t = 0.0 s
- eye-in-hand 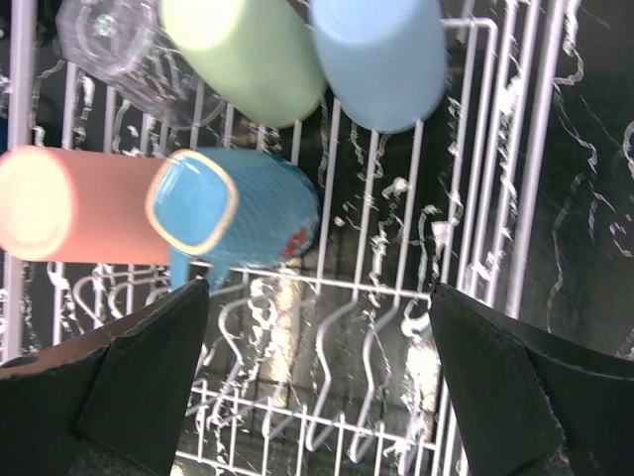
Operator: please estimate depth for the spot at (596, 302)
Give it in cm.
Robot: approx. 27.3 centimeters
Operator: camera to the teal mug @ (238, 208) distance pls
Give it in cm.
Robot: approx. 19.9 centimeters
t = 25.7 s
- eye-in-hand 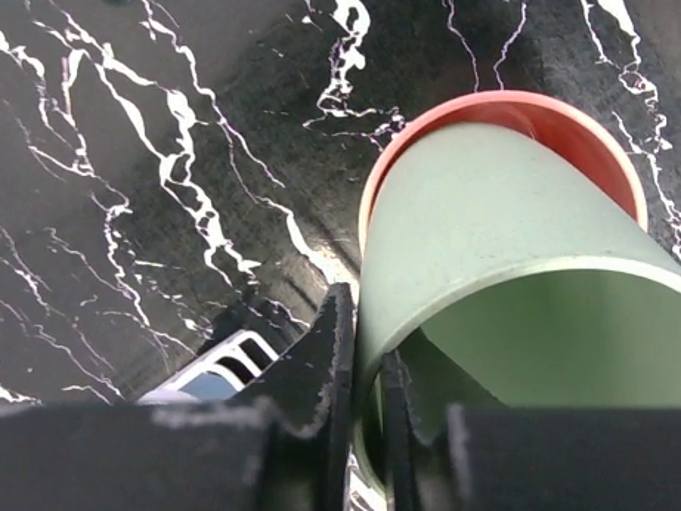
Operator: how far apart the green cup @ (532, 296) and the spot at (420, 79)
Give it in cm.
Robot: approx. 15.0 centimeters
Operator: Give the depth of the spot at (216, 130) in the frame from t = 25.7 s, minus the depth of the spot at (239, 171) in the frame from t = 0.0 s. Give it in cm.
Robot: 11.0 centimeters
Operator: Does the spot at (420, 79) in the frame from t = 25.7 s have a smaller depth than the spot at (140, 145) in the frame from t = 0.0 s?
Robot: yes
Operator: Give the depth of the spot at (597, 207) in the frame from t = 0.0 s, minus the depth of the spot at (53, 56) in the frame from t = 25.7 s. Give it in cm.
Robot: -5.1 centimeters
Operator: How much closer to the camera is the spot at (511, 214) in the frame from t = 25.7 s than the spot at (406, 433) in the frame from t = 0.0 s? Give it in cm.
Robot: 20.3 centimeters
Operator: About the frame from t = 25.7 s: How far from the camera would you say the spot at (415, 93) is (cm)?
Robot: approx. 28.9 centimeters
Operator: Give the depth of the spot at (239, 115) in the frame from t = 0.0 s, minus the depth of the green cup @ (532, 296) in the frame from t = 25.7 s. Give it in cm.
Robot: 15.1 centimeters
